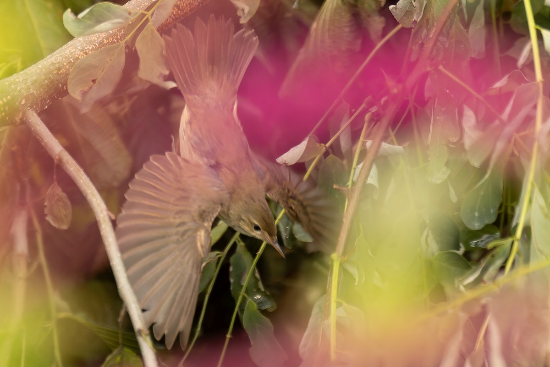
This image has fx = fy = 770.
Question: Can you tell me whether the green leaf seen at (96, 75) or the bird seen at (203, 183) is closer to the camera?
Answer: The green leaf.

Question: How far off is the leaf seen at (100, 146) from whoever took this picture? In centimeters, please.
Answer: Approx. 39.8 cm.

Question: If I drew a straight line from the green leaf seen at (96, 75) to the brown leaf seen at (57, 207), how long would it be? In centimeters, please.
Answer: Approx. 8.3 cm.

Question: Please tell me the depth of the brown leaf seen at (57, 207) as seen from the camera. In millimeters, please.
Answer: Approx. 364 mm.

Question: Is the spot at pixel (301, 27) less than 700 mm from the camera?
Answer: Yes.

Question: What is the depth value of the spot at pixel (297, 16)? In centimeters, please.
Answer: Approx. 38.7 cm.

